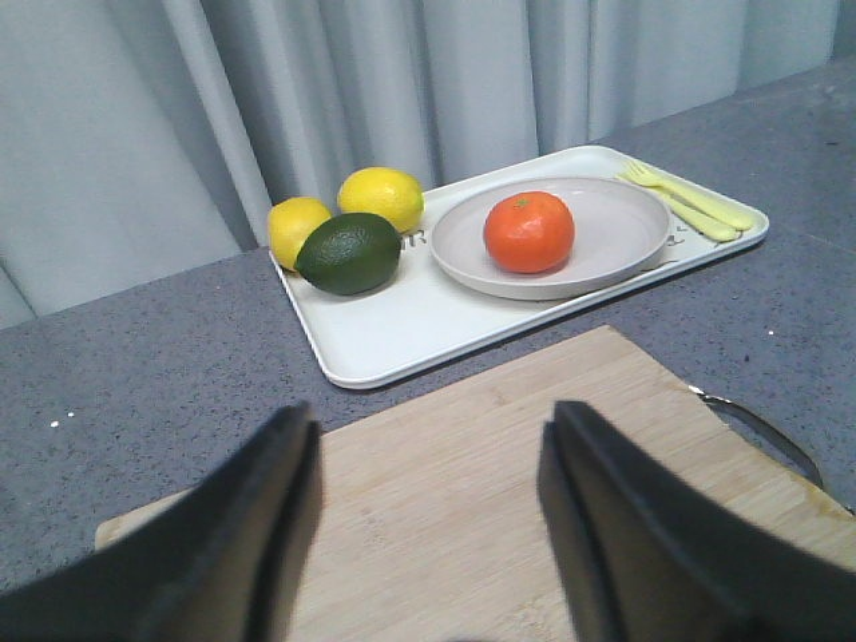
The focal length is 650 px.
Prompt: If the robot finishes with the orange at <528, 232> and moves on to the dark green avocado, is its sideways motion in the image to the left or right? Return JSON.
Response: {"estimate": "left"}

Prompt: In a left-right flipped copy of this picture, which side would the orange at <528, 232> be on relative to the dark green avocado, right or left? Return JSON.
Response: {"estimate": "left"}

